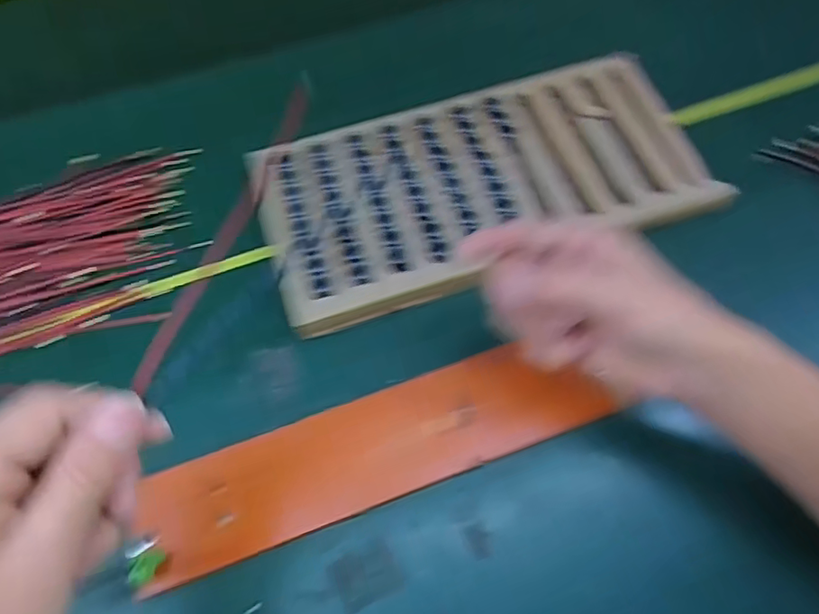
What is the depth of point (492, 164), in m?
0.449
